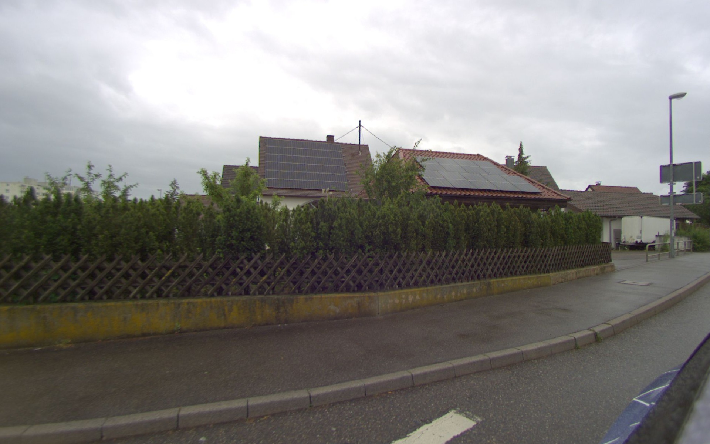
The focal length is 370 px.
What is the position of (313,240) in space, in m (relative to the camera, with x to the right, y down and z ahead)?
(-0.58, 0.34, 5.67)

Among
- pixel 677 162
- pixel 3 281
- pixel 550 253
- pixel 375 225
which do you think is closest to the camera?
pixel 3 281

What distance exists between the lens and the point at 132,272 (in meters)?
4.72

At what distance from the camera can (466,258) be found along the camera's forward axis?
685 centimetres

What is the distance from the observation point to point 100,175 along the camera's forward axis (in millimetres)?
9771

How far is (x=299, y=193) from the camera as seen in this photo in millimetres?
26892

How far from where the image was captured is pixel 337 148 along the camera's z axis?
31.0m

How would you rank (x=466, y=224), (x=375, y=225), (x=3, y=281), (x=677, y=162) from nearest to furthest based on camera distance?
1. (x=3, y=281)
2. (x=375, y=225)
3. (x=466, y=224)
4. (x=677, y=162)

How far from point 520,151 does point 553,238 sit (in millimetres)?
35155

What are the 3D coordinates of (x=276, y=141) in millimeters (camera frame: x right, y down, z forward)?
(-6045, -5982, 29887)

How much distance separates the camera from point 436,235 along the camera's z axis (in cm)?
687

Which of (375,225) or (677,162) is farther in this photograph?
(677,162)

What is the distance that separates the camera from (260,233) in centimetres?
512

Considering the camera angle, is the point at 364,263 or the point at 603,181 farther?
the point at 603,181

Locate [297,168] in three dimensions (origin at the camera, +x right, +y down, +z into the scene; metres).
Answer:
(-4.13, -3.72, 28.59)

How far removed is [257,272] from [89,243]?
2152mm

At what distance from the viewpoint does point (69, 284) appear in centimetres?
445

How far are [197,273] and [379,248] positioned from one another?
2860mm

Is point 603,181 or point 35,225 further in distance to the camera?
point 603,181

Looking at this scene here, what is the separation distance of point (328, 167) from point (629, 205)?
81.3ft

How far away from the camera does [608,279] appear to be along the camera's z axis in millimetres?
9277

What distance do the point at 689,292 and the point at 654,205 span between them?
29.4 m

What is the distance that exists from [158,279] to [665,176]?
23452mm
